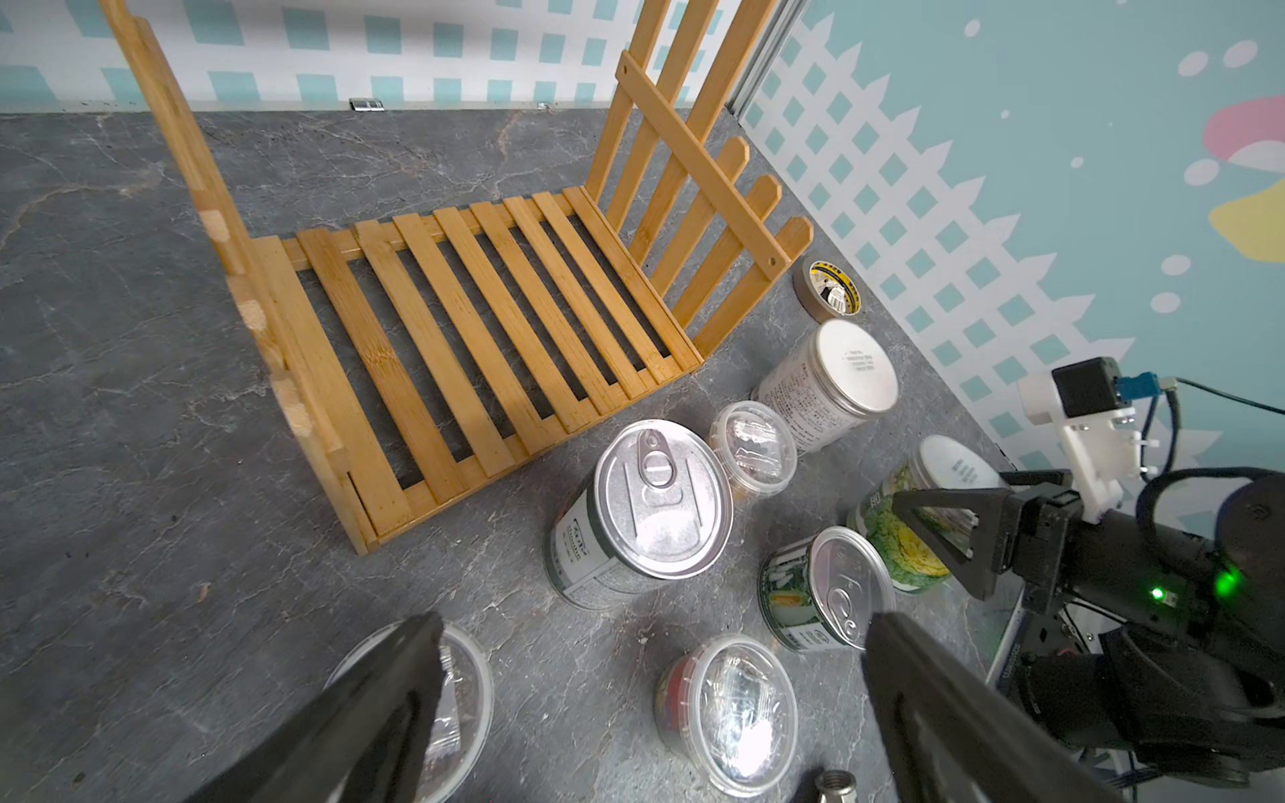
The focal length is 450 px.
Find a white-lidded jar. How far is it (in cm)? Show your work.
Location: (832, 386)
Edge pixels: (795, 348), (861, 422)
Size in pixels = √((861 - 795)² + (422 - 348)²) = 99 px
True size ≈ 7.6 cm
Distance from the camera = focal length × true size / size in pixels = 450 × 7.6 / 99 = 34.5 cm
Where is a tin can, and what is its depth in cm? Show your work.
Location: (823, 581)
Edge pixels: (767, 624), (887, 570)
Size in pixels = √((887 - 767)² + (624 - 570)²) = 132 px
True size ≈ 9.4 cm
Distance from the camera = focal length × true size / size in pixels = 450 × 9.4 / 132 = 32.0 cm
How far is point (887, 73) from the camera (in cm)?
60.4
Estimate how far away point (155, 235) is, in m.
0.292
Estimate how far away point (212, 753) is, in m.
0.203
